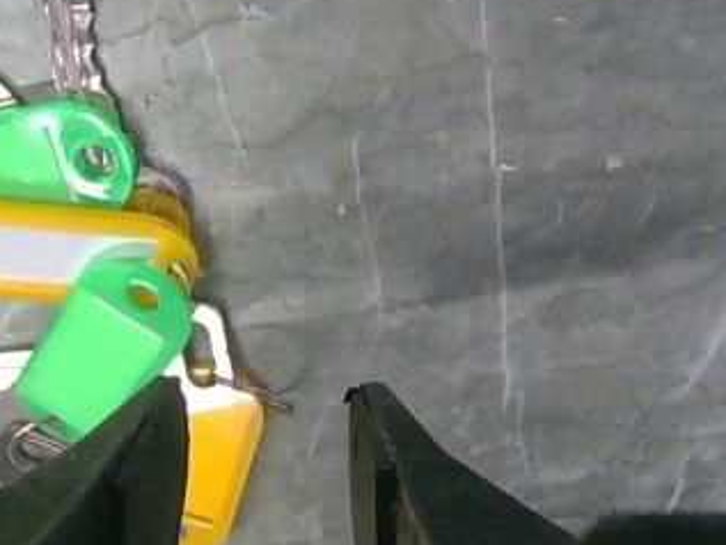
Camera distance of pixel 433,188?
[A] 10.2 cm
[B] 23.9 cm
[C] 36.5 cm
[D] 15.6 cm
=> [D] 15.6 cm
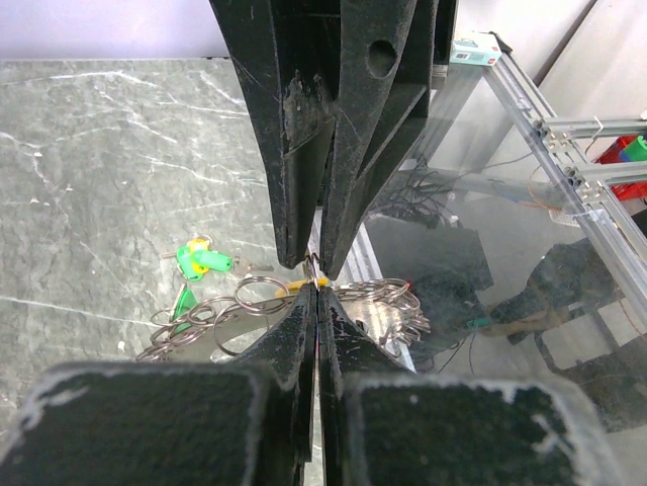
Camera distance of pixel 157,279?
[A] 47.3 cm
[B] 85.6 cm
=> [A] 47.3 cm
